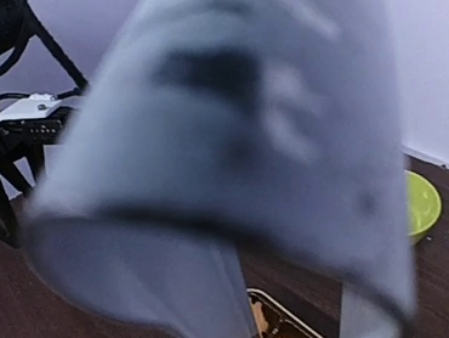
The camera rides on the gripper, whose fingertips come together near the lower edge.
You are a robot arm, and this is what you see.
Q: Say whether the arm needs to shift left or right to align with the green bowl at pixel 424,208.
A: right
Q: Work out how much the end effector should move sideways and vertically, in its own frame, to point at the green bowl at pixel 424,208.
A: right by 15.9 cm, then down by 19.8 cm
